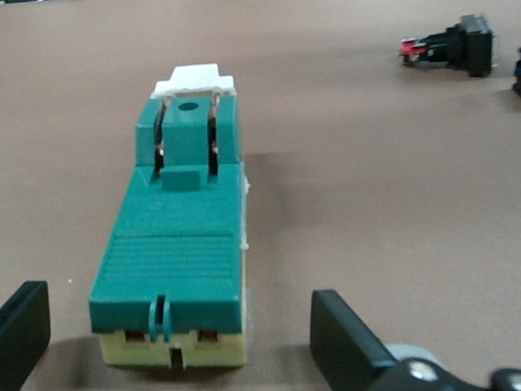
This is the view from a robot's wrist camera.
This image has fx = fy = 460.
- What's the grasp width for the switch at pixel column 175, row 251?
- 44 mm.
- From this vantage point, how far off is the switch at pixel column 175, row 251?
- 139 mm.
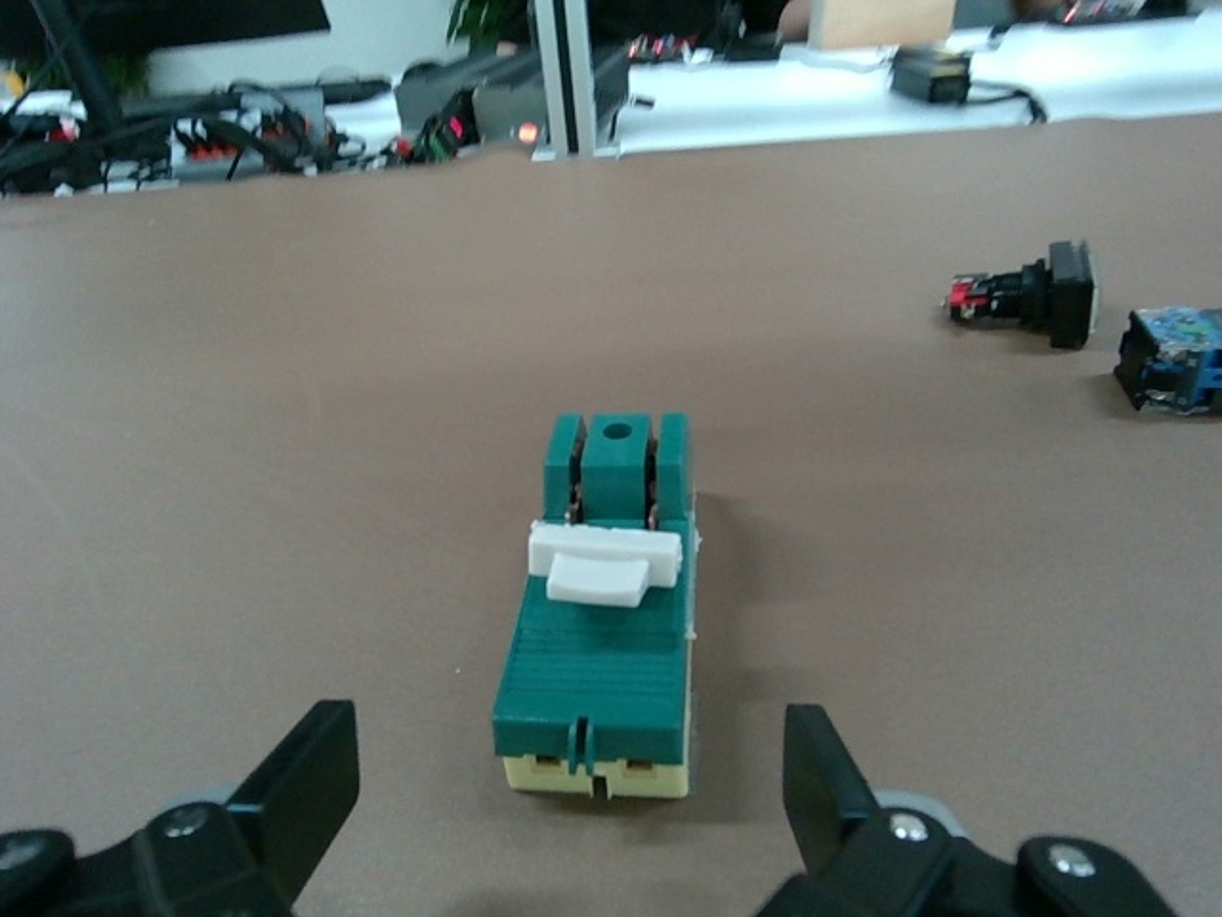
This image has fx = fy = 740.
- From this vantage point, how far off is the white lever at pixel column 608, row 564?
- 180 mm.
